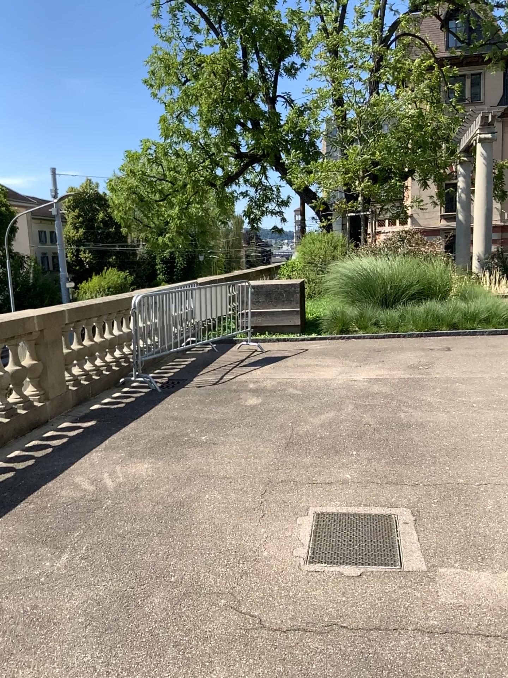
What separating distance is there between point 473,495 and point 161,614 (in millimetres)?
1898

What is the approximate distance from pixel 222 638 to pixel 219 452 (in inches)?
85.5

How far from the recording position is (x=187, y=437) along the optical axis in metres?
4.83

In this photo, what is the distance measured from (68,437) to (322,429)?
2.22 metres

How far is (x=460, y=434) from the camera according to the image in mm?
4320

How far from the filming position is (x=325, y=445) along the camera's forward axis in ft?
14.3

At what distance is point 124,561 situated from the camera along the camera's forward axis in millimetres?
2865

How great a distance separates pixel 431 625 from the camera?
2213 mm

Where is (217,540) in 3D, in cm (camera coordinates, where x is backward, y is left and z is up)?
(-300, 19, -111)

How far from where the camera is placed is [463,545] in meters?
2.75

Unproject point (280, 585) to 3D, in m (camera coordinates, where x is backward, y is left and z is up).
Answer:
(-2.55, -0.12, -1.15)

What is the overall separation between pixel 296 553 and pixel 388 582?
487 millimetres

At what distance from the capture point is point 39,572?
2828 millimetres

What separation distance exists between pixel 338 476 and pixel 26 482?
7.18ft

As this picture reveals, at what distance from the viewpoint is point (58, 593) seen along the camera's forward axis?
262 centimetres

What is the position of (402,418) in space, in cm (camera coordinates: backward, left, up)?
(-486, -129, -75)

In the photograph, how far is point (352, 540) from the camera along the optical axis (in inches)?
114
